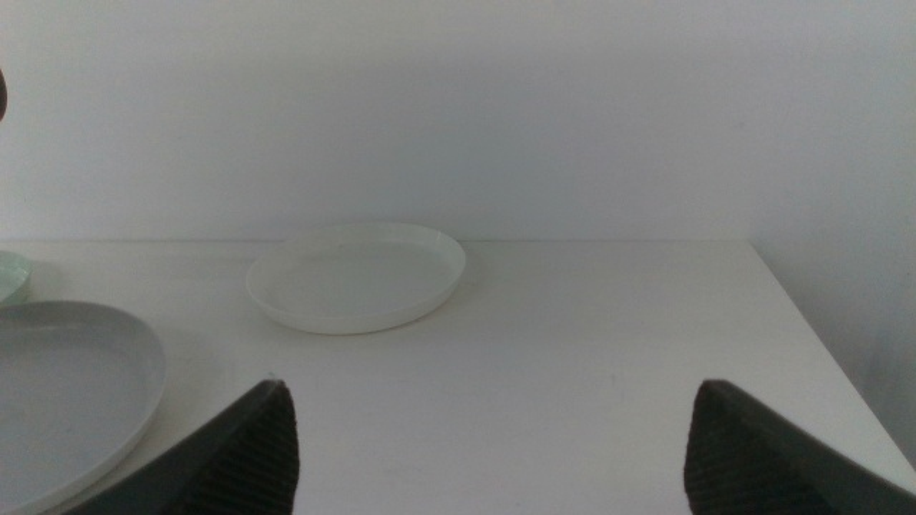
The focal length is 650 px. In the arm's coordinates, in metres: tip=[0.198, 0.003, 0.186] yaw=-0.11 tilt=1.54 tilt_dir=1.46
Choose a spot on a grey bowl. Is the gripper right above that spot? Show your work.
Grey bowl: at (57, 386)
Spot straight below the gripper: below the image
Error right in the image ≈ -0.283 m
Error up in the image ≈ 0.273 m
Image right, in the arm's axes = (cos(yaw), sin(yaw)) = (cos(-0.11), sin(-0.11)) = (0.994, -0.110)
Image up, in the arm's axes = (-sin(yaw), cos(yaw)) = (0.110, 0.994)
Move = error right * image right + error up * image up = -0.283 * (0.994, -0.110) + 0.273 * (0.110, 0.994) = (-0.251, 0.302) m
Goal = tip + move = (0.198, 0.003) + (-0.251, 0.302) = (-0.053, 0.305) m
Length of the move = sqrt((-0.251)^2 + 0.302^2) = 0.393 m
Lined up (within 0.02 m)? 0.393 >= 0.02, so no
